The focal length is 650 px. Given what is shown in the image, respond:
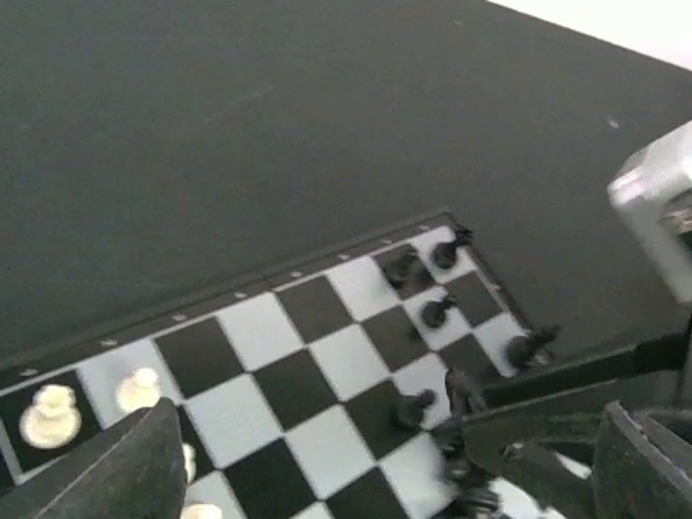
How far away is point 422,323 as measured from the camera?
1.140ft

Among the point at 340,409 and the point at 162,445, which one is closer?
the point at 162,445

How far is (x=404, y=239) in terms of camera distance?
14.84 inches

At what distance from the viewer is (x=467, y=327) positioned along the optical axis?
1.180ft

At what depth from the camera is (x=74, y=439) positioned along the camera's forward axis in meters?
0.25

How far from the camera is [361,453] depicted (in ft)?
0.96

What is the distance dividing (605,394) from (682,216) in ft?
0.21

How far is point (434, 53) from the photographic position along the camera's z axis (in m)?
0.53

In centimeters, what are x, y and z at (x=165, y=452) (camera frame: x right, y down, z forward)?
(-2.5, 2.6, 9.2)

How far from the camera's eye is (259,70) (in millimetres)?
431

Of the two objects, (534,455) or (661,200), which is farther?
(534,455)

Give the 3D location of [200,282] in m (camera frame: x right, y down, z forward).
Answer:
(-0.072, 0.011, 0.327)

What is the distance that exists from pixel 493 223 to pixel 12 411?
30.8cm

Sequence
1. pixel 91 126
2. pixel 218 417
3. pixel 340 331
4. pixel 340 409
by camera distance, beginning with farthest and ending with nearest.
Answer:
pixel 91 126, pixel 340 331, pixel 340 409, pixel 218 417

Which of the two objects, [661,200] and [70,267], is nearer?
[661,200]

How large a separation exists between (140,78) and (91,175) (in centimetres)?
8.1

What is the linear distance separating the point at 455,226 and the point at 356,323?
108 millimetres

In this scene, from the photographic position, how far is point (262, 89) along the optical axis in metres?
0.42

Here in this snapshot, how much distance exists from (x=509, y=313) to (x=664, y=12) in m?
0.55

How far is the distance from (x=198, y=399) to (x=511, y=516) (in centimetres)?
15.5

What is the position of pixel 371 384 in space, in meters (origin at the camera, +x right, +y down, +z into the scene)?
(0.013, 0.060, 0.315)

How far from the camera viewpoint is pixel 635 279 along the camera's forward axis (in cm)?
47.2

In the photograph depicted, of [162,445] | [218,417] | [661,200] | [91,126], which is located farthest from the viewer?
[91,126]
